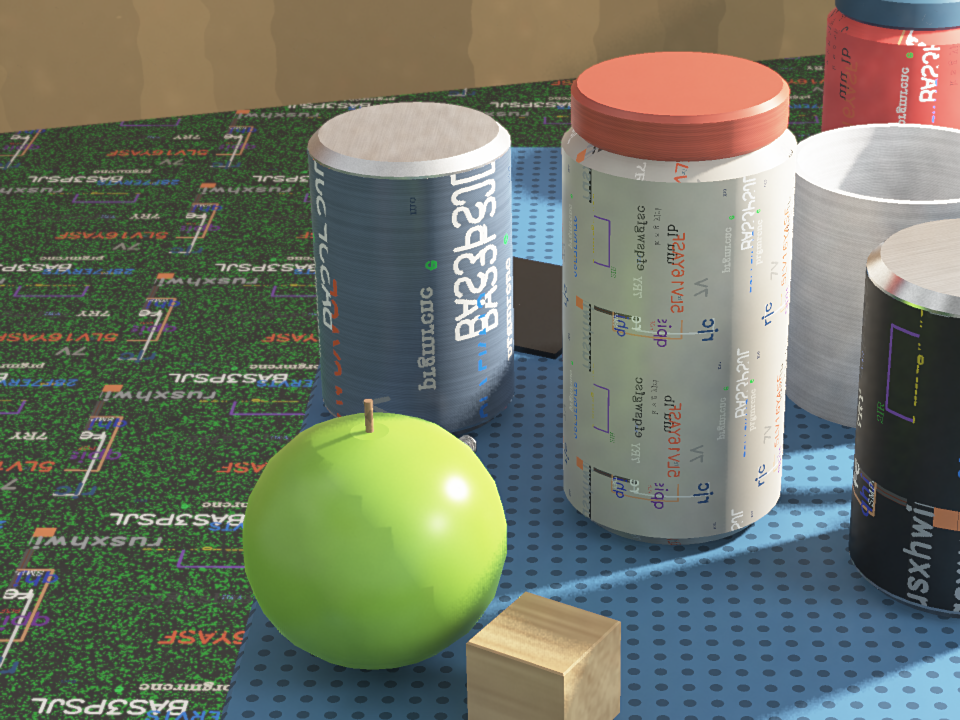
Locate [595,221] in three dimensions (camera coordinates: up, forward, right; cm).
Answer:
(4.4, 66.4, 3.7)

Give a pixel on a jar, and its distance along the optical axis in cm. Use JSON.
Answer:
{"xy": [676, 294], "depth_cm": 66.1}

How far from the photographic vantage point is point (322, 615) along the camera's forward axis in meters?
0.609

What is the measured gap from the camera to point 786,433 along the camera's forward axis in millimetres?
779

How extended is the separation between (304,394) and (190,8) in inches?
48.57

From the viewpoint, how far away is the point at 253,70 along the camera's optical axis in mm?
3870

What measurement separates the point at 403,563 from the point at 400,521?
12mm

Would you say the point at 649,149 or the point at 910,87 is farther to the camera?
the point at 910,87

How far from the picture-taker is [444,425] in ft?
2.540

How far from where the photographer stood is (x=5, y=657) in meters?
2.247

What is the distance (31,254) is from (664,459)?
270.7cm

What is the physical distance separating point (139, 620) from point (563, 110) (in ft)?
5.894

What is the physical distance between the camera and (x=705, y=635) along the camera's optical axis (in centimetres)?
65.7

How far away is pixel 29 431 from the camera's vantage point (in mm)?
2727

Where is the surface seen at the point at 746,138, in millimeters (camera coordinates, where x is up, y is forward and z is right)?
(68, 647, 82)

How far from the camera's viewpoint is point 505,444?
77.6 cm

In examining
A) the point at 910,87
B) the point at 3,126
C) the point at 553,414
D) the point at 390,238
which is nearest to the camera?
the point at 390,238

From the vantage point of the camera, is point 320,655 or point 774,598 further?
point 774,598
